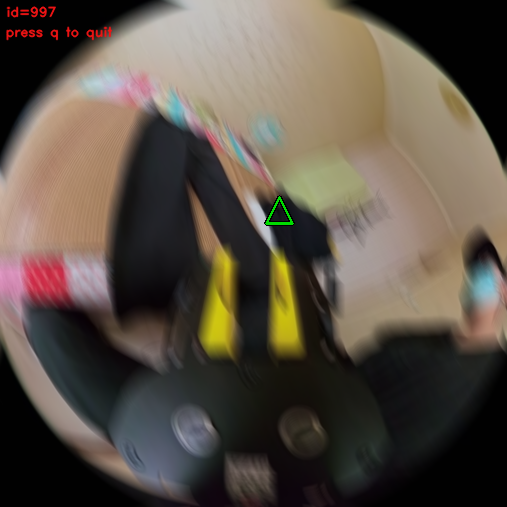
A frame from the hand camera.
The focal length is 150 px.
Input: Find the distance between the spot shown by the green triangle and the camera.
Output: Roughly 30.0 inches.
